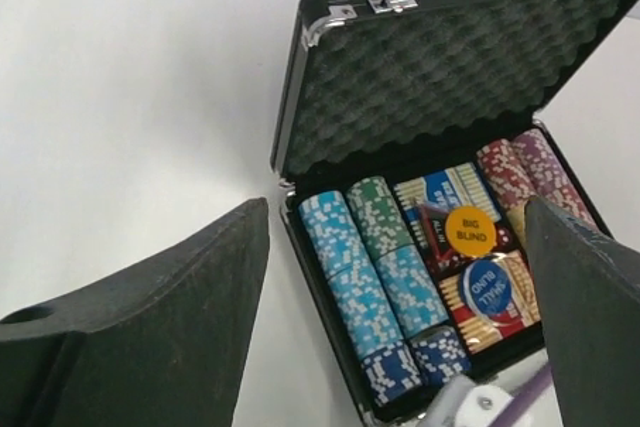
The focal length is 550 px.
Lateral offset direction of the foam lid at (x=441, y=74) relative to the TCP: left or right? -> Right.
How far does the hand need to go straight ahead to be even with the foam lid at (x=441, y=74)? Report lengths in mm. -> 245mm.
